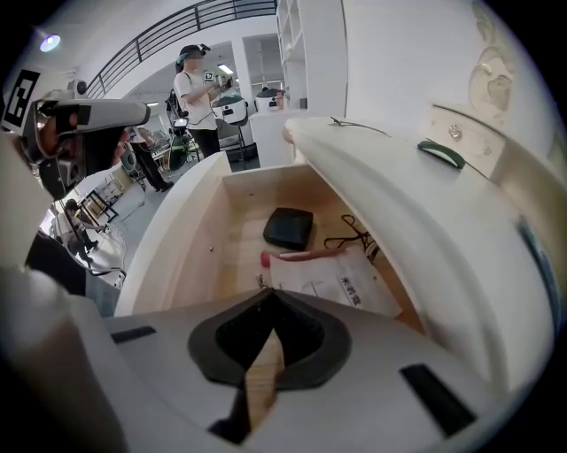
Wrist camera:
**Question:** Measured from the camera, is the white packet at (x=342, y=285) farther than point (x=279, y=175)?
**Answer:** No.

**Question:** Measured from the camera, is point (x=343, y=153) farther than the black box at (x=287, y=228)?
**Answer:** No.

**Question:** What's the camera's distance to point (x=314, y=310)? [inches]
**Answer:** Depth: 3 in.

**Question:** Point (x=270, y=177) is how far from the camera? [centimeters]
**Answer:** 21 cm, roughly.

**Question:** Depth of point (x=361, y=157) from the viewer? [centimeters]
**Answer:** I'd estimate 7 cm.

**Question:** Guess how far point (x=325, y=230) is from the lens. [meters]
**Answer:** The camera is 0.20 m from point (x=325, y=230).

